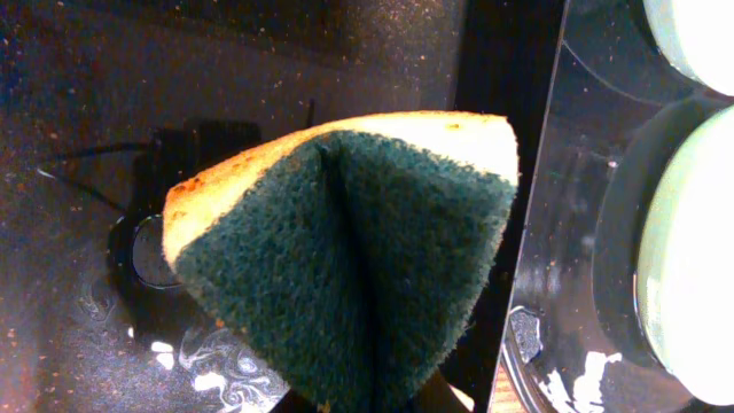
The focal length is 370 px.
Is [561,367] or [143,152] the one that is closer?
[143,152]

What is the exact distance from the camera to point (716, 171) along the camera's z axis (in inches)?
8.15

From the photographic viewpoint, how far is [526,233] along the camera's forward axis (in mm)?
171

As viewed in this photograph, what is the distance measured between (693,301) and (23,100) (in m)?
0.317

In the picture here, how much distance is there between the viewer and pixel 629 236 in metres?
0.203

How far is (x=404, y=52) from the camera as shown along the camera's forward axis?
136 mm

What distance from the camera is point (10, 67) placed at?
0.094m

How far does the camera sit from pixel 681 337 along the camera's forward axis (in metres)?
0.220

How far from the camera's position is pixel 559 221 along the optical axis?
0.585 ft

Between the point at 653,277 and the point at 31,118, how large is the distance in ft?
0.917

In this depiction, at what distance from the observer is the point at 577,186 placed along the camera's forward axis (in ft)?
0.591

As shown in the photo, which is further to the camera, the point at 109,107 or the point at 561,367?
the point at 561,367

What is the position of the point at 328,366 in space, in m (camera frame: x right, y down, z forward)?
(-0.007, 0.027, 0.063)

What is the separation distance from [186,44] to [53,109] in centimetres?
3.9

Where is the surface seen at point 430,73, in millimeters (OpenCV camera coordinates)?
(23, -51, 141)

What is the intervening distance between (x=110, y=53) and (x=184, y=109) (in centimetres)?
2.3

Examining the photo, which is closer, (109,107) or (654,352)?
(109,107)
